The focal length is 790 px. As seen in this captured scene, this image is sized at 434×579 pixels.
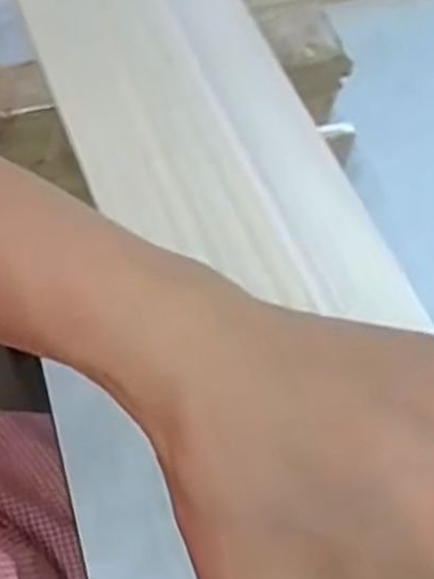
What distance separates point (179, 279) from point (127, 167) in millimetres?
197

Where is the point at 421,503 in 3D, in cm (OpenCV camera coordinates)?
(4.6, 4.9, 19.0)

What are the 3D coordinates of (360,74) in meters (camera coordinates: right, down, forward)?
(0.101, -0.154, 0.583)

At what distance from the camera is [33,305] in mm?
226

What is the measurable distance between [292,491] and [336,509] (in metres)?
0.011

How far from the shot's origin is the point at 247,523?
19.7 centimetres

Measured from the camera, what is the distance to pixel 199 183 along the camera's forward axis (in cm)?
41.5

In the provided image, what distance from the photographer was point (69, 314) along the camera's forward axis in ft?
0.727

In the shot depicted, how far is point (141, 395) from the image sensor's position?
0.682ft

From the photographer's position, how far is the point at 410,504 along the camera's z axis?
0.623 feet

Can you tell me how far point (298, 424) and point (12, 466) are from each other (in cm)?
36.1

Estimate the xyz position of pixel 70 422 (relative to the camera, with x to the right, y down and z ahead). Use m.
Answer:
(-0.081, 0.073, 0.427)

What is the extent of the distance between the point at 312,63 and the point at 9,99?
0.169 metres

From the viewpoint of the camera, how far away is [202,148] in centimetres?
40.8

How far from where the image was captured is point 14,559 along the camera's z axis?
437 millimetres

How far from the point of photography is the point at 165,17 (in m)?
0.372
